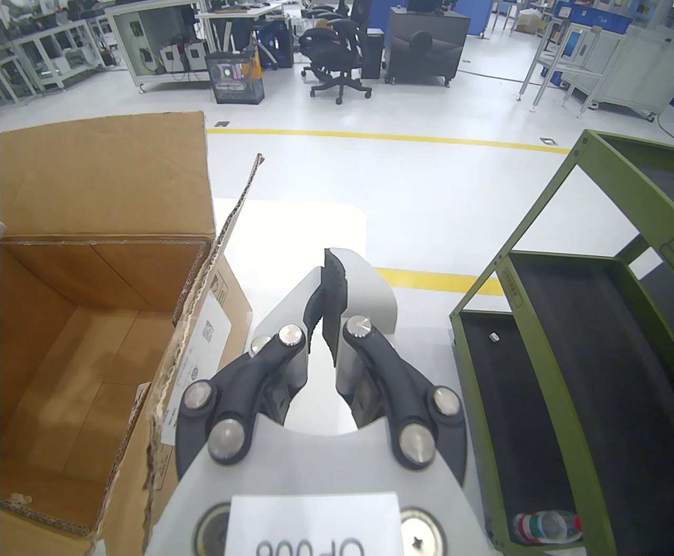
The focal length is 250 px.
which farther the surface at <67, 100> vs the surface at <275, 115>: The surface at <67, 100>
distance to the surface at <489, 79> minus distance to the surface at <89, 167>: 8.9 ft
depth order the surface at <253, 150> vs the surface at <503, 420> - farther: The surface at <253, 150>
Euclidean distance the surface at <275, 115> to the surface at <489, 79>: 9.1 ft
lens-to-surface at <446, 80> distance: 8.8 ft
